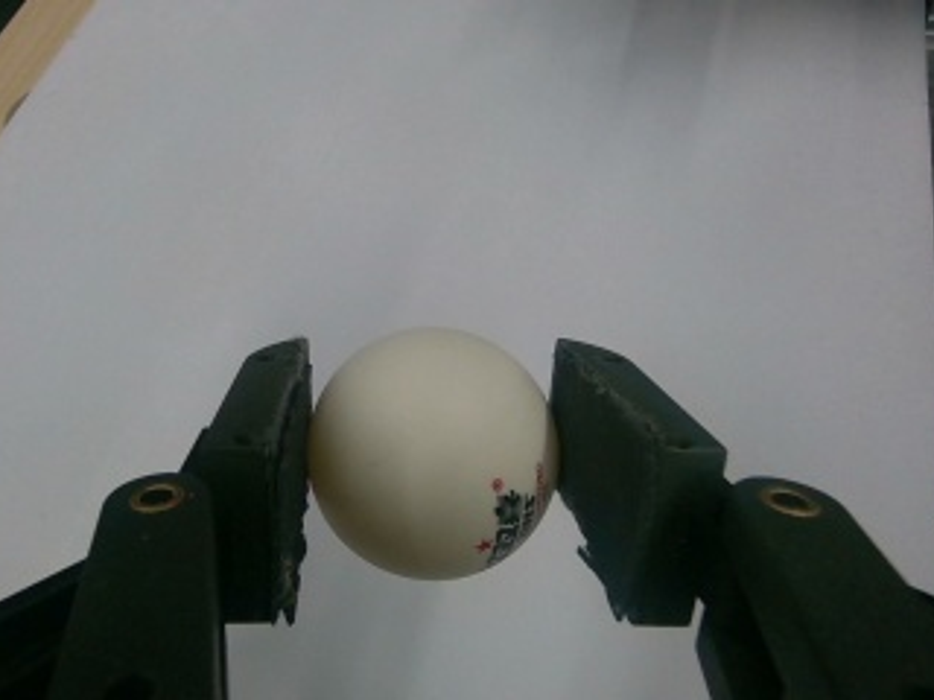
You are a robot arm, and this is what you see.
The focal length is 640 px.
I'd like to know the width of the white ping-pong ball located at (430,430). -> 1.3 in
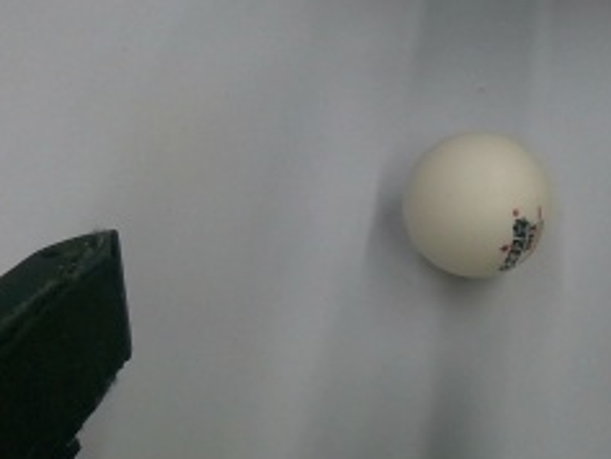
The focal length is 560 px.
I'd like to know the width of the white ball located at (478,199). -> 1.4 in
